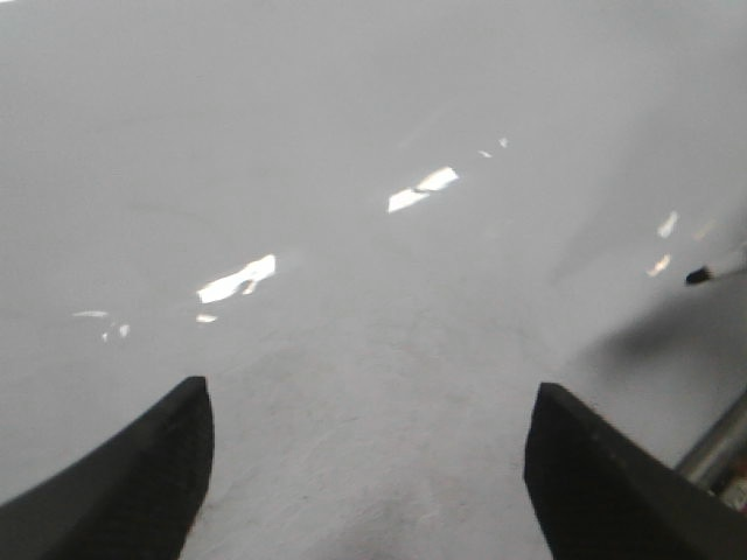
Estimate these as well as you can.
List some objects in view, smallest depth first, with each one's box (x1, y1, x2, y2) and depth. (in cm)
black pointed object: [685, 266, 712, 285]; 25.5 cm
metal rod: [676, 391, 747, 490]; 28.5 cm

